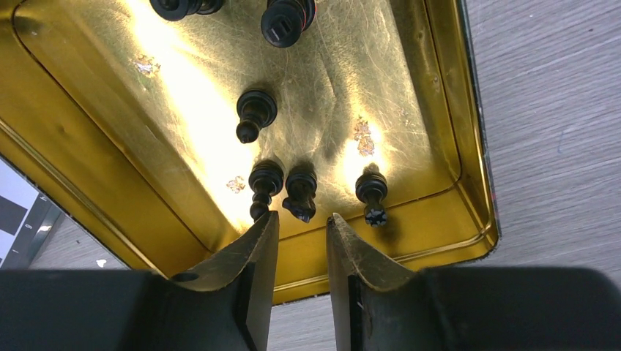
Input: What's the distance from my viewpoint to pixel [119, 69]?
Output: The camera is 0.149 meters from pixel [119, 69].
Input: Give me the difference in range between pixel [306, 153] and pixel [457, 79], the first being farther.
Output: Around 0.034 meters deeper.
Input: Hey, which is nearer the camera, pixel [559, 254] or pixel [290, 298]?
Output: Pretty sure it's pixel [290, 298].
